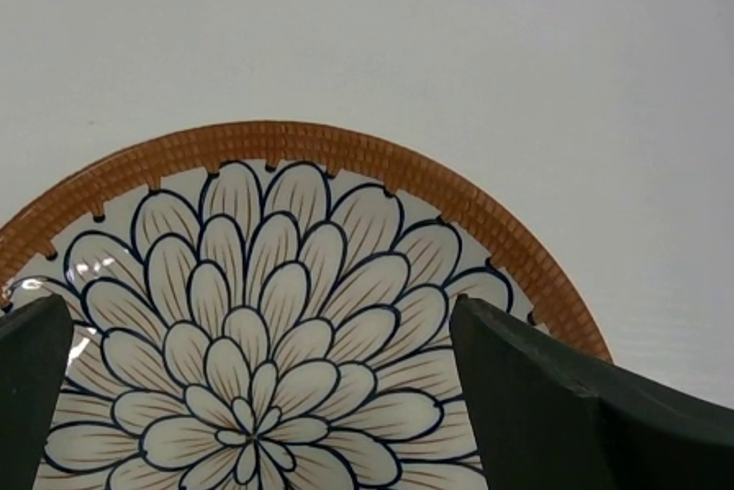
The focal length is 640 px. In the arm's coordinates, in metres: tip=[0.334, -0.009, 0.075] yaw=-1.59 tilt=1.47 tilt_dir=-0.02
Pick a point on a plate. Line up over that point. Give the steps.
Plate: pixel (262, 458)
Where the gripper would land: (273, 407)
Offset right in the picture ≈ -0.004 m
Offset up in the picture ≈ -0.015 m
Picture right, in the arm's axes = (cos(yaw), sin(yaw)) = (cos(-1.59), sin(-1.59)) = (-0.019, -1.000)
Picture up, in the arm's axes = (-sin(yaw), cos(yaw)) = (1.000, -0.019)
Move = offset right × picture right + offset up × picture up = -0.004 × (-0.019, -1.000) + (-0.015) × (1.000, -0.019) = (-0.015, 0.004) m
Target = tip + move = (0.334, -0.009) + (-0.015, 0.004) = (0.319, -0.005) m
Length of the move = √((-0.015)² + 0.004²) = 0.016 m
Lined up already (within 0.02 m)? 0.016 < 0.02, so yes
